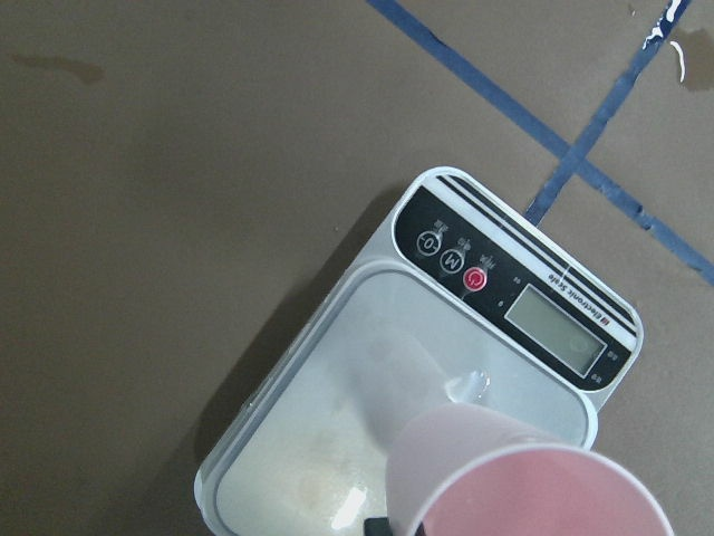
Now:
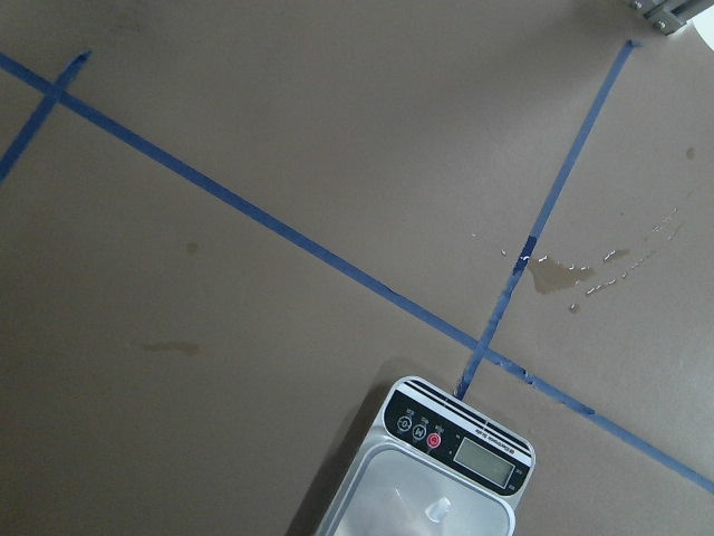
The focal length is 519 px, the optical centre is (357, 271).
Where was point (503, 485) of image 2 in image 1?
[583, 372]
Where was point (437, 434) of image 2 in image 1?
[482, 271]
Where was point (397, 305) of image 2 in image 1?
[444, 62]
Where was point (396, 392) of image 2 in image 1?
[421, 190]
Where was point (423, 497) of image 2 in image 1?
[446, 362]
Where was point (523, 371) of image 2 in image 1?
[638, 207]
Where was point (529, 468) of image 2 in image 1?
[630, 353]
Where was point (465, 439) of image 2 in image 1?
[529, 287]
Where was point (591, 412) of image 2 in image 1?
out of view
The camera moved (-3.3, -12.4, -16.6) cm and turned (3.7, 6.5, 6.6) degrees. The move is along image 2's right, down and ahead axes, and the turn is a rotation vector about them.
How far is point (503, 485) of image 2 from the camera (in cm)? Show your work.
Match in image 1: (583, 372)
Lens distortion: small
With the camera's turn undone = (583, 372) rotated by (-3.7, -6.5, -6.6) degrees = (530, 379)
Parallax in y = 379 - 485 = -106 px
Pixels from centre = 379 - 271 = 108 px
Depth = (focal length * move down - pixels from centre * move ahead) / parallax = (519 * (-12.4) - 108 * (-16.6)) / (-106) = (-6435.6 - (-1792.8)) / (-106) = -4642.8 / (-106) = 43.8 cm
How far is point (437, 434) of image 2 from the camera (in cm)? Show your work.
Match in image 1: (482, 271)
Lens distortion: small
With the camera's turn undone = (482, 271) rotated by (-3.7, -6.5, -6.6) degrees = (422, 293)
Parallax in y = 293 - 434 = -141 px
Pixels from centre = 293 - 271 = 22 px
Depth = (focal length * move down - pixels from centre * move ahead) / parallax = (519 * (-12.4) - 22 * (-16.6)) / (-141) = (-6435.6 - (-365.2)) / (-141) = -6070.4 / (-141) = 43.1 cm
